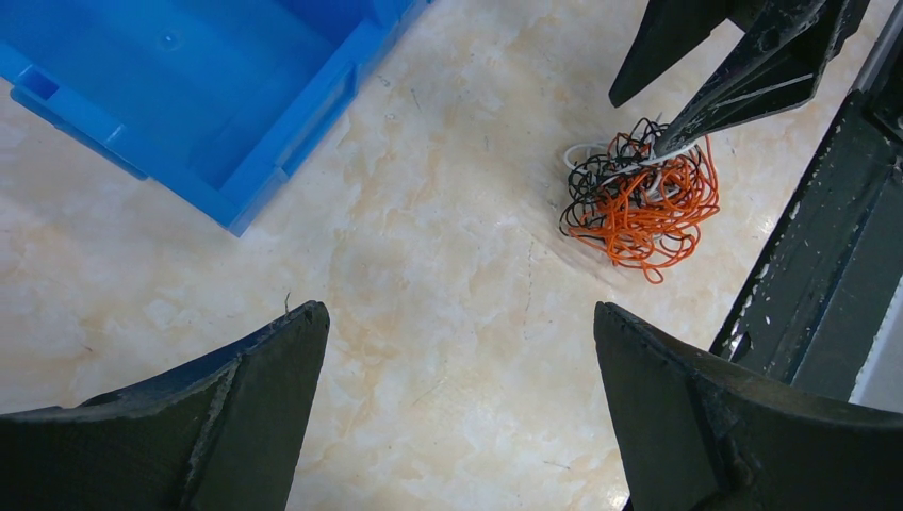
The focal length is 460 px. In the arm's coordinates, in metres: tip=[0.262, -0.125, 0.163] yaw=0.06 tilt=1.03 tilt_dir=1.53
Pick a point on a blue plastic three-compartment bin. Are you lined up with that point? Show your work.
Blue plastic three-compartment bin: at (201, 87)
Going straight down, the gripper lands at: (420, 320)
Error right in the image ≈ -0.139 m
Error up in the image ≈ 0.142 m
Image right, in the arm's axes = (cos(yaw), sin(yaw)) = (cos(0.06), sin(0.06)) = (0.998, 0.060)
Image up, in the arm's axes = (-sin(yaw), cos(yaw)) = (-0.060, 0.998)
Move = error right × image right + error up × image up = -0.139 × (0.998, 0.060) + 0.142 × (-0.060, 0.998) = (-0.147, 0.133) m
New position = tip + move = (0.262, -0.125) + (-0.147, 0.133) = (0.115, 0.008) m
Length of the move = √((-0.147)² + 0.133²) = 0.198 m
Lined up (within 0.02 m)? 0.198 ≥ 0.02, so no
